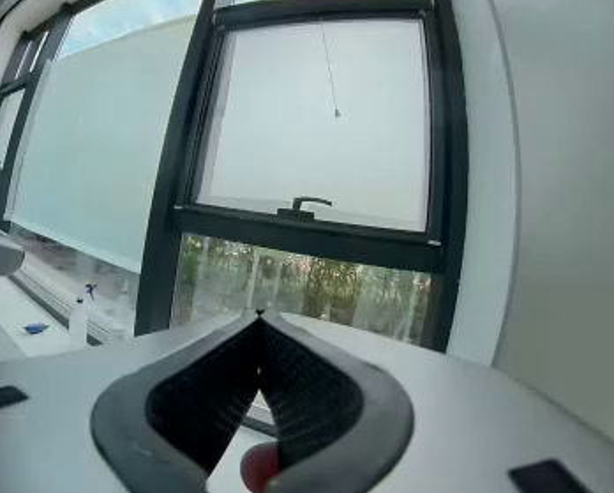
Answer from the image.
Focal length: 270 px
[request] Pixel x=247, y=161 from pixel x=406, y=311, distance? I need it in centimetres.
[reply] 72.0
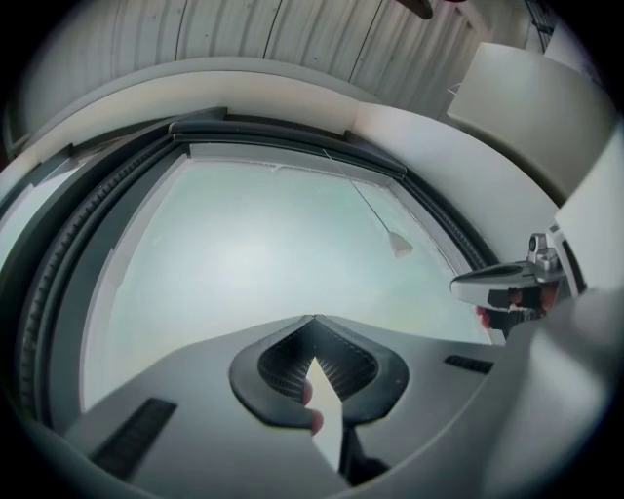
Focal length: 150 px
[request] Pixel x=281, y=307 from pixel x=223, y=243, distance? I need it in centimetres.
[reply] 12.5
